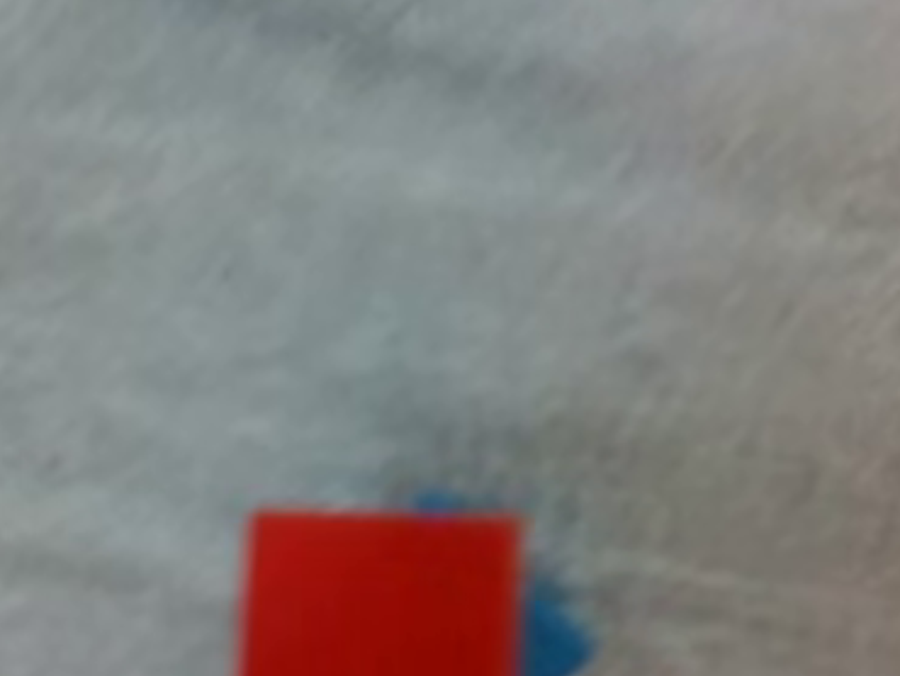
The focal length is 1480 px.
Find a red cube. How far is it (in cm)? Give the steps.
Pixel: (383, 618)
Endpoints: (241, 643), (518, 658)
Size in the image = √((518 - 241)² + (658 - 643)²) = 277 px
Actual size ≈ 4.0 cm
Depth = focal length · actual size / size in the image = 1480 · 4.0 / 277 = 21.4 cm
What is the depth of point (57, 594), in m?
0.29
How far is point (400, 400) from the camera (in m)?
0.28
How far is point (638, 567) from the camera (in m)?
0.27
